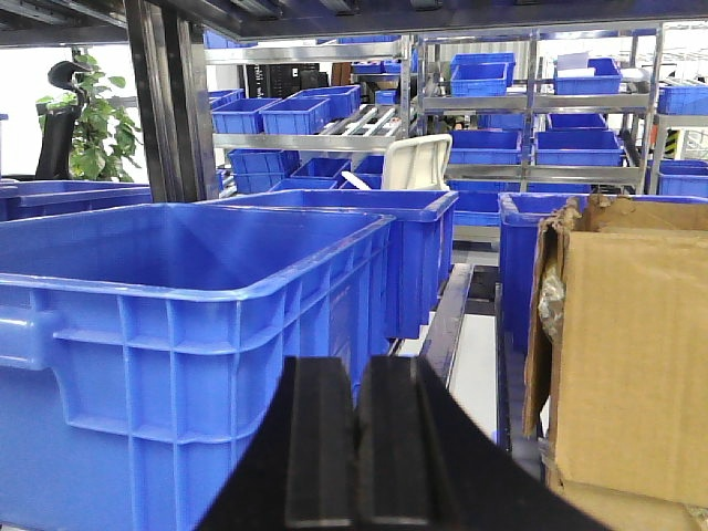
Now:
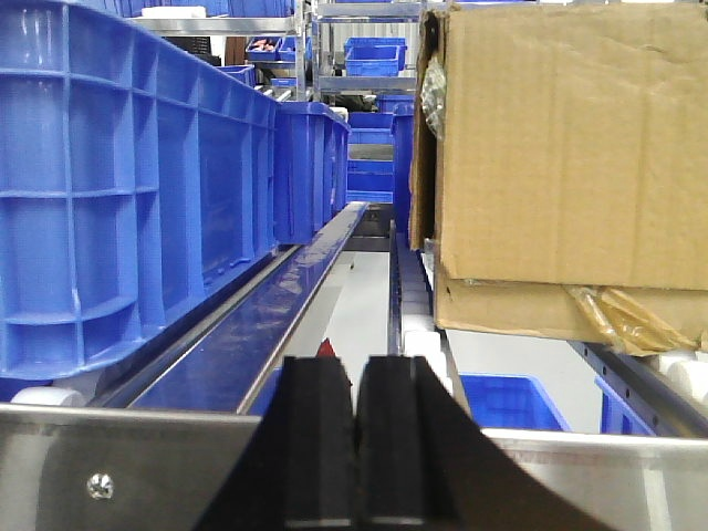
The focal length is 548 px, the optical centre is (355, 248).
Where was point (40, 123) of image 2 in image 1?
[213, 380]
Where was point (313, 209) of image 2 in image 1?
[421, 306]
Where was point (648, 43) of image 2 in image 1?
out of view
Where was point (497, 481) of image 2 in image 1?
on the gripper
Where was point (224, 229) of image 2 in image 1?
hidden
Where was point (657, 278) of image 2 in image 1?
out of view
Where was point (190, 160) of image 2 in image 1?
[321, 340]
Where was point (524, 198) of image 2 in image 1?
[644, 416]
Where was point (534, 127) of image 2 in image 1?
[656, 351]
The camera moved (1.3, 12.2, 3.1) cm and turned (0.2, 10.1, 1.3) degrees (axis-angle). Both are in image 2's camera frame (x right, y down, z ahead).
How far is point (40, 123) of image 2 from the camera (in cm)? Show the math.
Match in image 1: (213, 380)
Lens distortion: small
Corrected for the turn = (213, 380) rotated by (-0.2, -10.1, -1.3) degrees = (107, 395)
Disparity in y = 395 − 123 = 272 px
Pixels from centre = 395 − 248 = 147 px
Depth = (focal length × move down − pixels from centre × move ahead) / disparity = (548 × 12.2 − 147 × 3.1) / 272 = (6685.6 − 455.7) / 272 = 6229.9 / 272 = 22.9 cm
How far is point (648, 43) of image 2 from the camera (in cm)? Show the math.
Match in image 1: out of view, so can't triangulate
Estimated depth ≈ 29.3 cm
